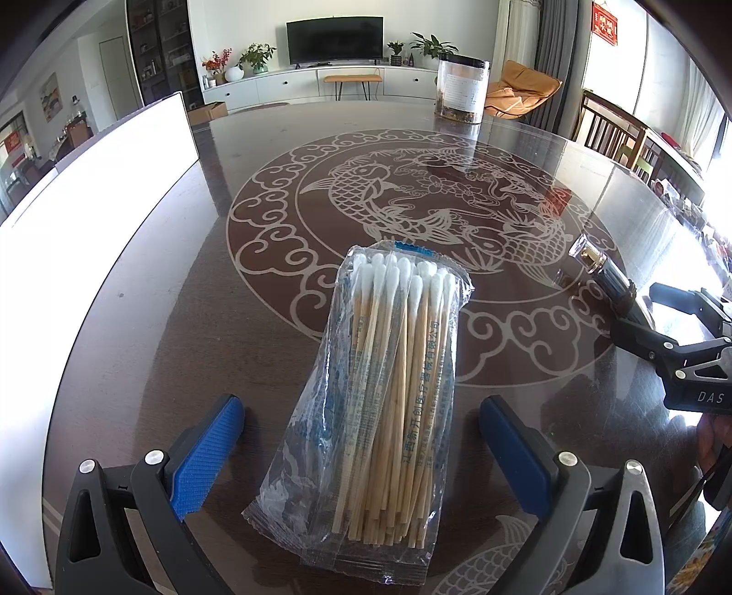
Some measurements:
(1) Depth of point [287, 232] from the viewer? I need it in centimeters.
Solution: 17.3 cm
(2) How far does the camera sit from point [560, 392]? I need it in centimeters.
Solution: 11.0 cm
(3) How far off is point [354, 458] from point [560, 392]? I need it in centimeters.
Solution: 10.6 cm
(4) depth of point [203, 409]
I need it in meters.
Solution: 0.108 m
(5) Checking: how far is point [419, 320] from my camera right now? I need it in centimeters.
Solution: 9.7 cm
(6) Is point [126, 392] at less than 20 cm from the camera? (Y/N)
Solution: Y
